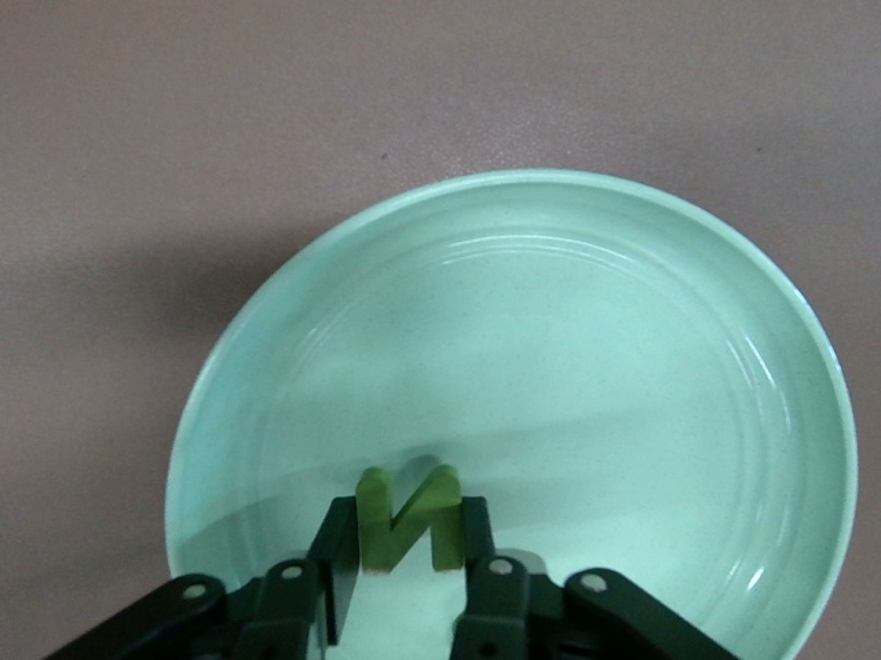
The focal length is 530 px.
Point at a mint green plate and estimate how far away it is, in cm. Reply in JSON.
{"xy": [620, 356], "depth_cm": 16.6}
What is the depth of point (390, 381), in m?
0.16
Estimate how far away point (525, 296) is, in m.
0.16
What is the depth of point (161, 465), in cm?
16.4
